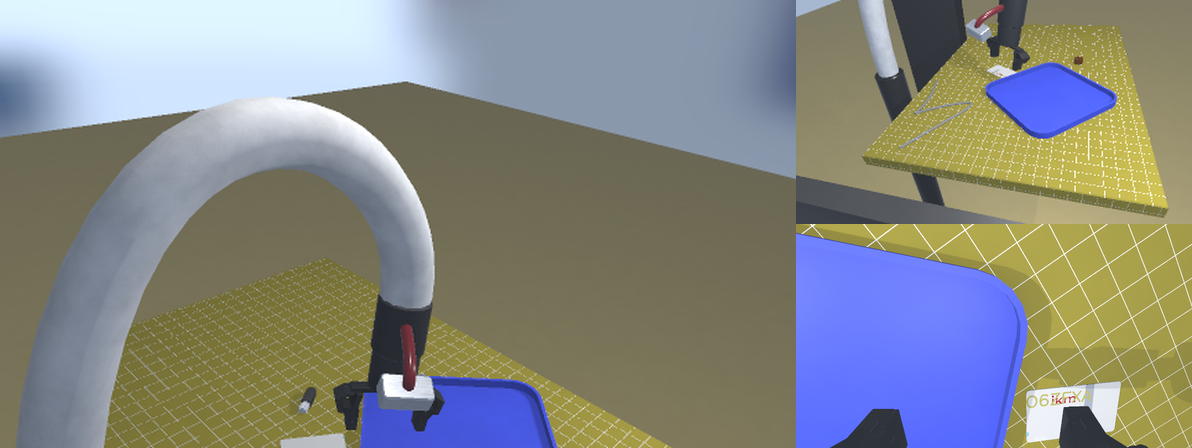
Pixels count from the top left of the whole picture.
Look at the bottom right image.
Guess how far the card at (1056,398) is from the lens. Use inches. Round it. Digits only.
8
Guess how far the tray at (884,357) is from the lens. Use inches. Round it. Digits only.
7
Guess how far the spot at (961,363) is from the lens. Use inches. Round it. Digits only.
7
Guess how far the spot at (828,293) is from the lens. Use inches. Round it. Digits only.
6
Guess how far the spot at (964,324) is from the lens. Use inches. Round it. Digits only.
7
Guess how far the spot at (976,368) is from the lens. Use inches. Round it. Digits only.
7
